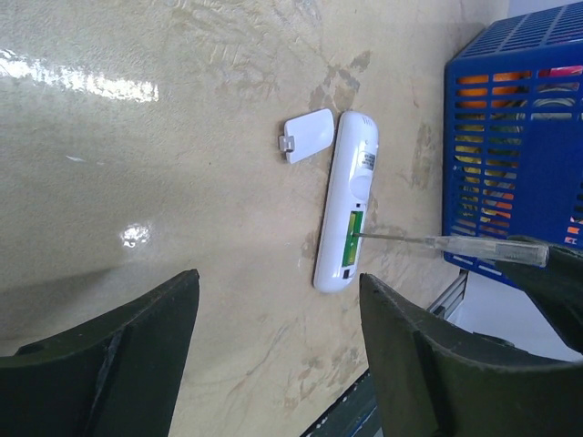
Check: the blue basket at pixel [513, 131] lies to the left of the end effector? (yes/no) no
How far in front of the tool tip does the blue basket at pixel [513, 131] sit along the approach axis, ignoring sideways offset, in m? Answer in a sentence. The along-axis distance from the fingertips to the blue basket at pixel [513, 131] works out to 0.279 meters.
